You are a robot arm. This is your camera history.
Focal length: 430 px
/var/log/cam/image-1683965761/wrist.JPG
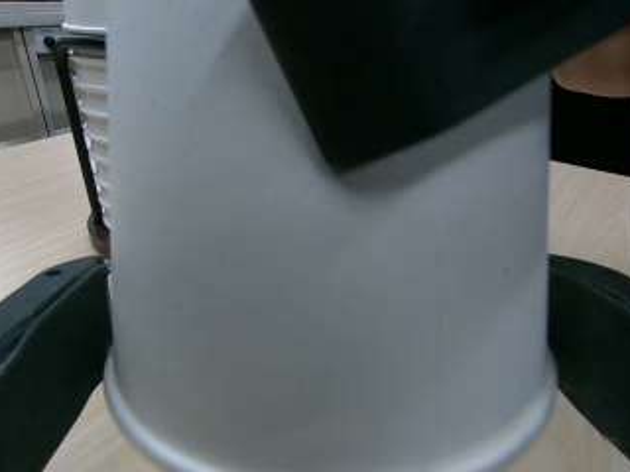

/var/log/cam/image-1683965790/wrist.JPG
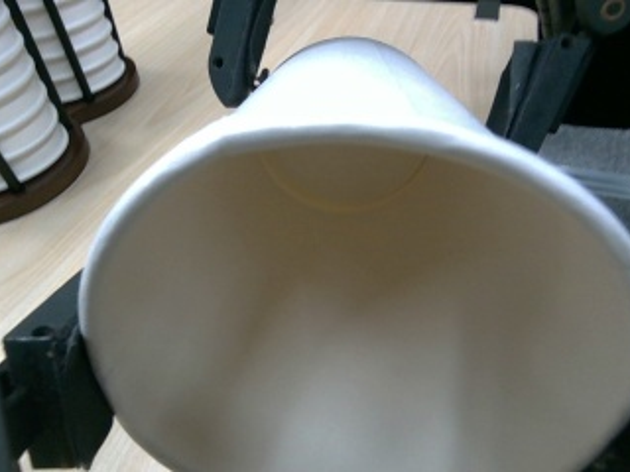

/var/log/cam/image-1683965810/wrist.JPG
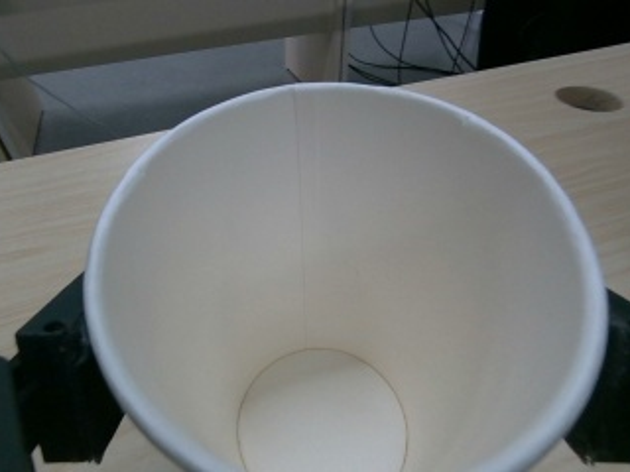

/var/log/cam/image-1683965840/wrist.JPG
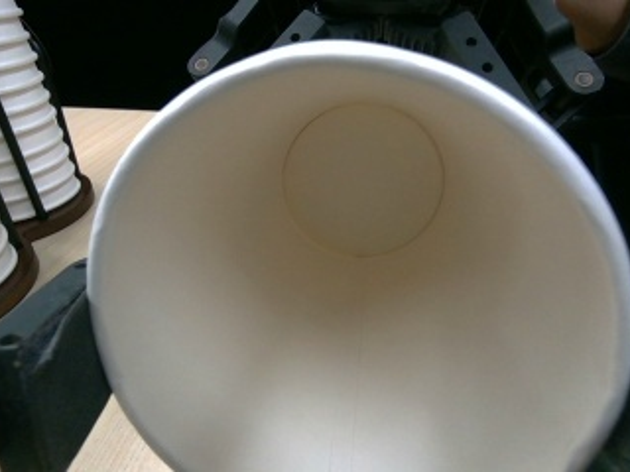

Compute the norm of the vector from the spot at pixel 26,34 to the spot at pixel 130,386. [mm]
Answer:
308
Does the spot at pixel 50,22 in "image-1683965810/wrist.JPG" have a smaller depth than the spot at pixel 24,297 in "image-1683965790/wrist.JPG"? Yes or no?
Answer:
No.
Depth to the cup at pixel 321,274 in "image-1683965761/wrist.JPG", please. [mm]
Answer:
51
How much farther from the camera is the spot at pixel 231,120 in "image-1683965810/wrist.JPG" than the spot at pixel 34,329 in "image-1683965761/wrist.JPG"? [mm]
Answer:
30
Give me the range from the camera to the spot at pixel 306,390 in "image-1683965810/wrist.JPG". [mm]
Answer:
164
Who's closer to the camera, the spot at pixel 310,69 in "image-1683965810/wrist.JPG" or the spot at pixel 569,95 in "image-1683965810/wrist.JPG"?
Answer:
spot at pixel 569,95 in "image-1683965810/wrist.JPG"
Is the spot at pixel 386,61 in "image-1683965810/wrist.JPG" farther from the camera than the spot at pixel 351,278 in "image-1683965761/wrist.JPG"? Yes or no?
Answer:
Yes.
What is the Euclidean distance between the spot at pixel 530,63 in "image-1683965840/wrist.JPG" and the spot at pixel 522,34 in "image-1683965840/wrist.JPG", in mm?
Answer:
9
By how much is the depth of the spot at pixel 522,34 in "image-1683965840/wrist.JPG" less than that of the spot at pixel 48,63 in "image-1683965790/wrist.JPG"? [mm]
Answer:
150
